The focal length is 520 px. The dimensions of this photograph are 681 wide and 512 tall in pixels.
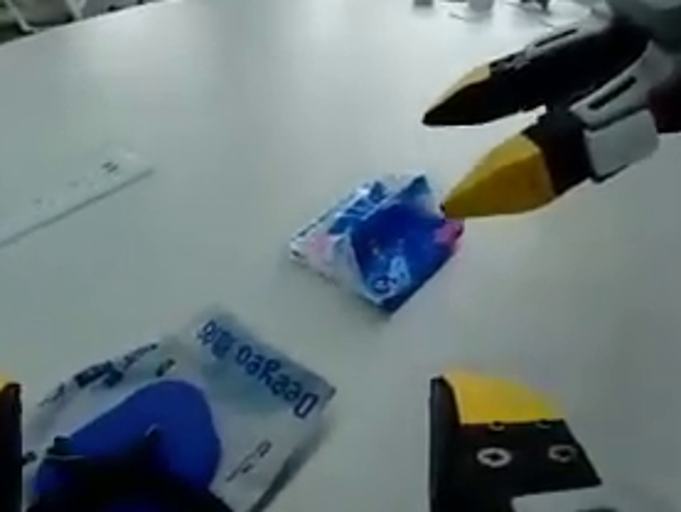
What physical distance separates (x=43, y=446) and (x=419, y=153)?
18.67 inches

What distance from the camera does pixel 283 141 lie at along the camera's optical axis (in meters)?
0.567

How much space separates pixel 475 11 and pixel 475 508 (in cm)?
133.1

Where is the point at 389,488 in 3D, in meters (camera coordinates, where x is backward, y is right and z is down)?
(-0.277, 0.033, 0.133)

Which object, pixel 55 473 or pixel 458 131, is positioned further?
pixel 458 131

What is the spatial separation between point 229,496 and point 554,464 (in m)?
0.211

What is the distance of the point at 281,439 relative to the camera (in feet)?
0.906

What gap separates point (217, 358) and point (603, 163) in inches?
9.29

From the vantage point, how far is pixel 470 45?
945 mm

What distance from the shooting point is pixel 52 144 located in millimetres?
512

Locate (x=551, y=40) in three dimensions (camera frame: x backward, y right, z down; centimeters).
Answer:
(-23.8, 11.5, -10.3)

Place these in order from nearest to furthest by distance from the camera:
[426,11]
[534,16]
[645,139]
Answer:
1. [645,139]
2. [426,11]
3. [534,16]

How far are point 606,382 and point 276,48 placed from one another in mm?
719

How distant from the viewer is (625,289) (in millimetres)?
426

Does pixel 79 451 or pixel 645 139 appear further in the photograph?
pixel 79 451

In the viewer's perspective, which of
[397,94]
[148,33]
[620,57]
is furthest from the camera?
[148,33]

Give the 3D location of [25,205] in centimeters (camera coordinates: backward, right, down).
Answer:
(-42.3, -29.4, -3.9)

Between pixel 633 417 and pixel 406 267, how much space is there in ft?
0.717

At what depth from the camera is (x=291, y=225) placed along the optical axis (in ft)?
1.488

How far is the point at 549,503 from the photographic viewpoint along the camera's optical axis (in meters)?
0.075

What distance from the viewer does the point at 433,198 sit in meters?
0.468

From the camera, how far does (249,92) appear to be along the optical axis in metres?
0.669

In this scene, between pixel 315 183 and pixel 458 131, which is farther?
pixel 458 131
